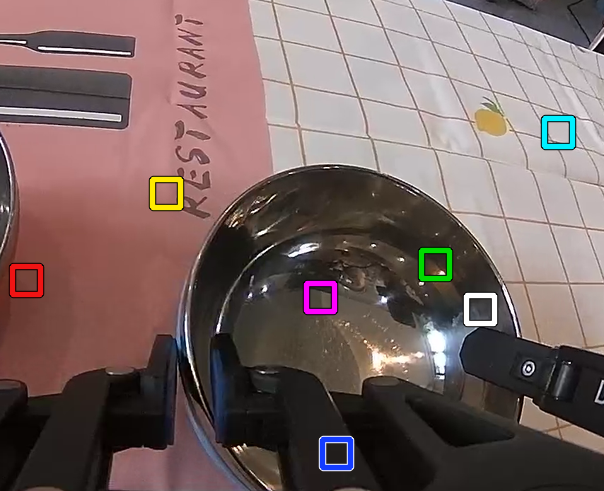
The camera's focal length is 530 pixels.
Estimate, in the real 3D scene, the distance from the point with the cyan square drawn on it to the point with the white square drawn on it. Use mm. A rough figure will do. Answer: Around 322 mm, point to point.
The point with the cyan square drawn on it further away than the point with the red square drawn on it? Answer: yes
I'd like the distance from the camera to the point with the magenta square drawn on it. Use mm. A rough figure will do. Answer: It's 199 mm away.
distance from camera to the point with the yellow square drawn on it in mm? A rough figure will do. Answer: Somewhere near 264 mm.
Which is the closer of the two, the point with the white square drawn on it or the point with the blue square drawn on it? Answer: Should be the point with the blue square drawn on it.
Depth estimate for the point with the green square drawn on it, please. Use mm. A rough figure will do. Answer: Looks like 208 mm.
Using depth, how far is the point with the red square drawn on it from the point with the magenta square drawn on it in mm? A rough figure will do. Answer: 130 mm
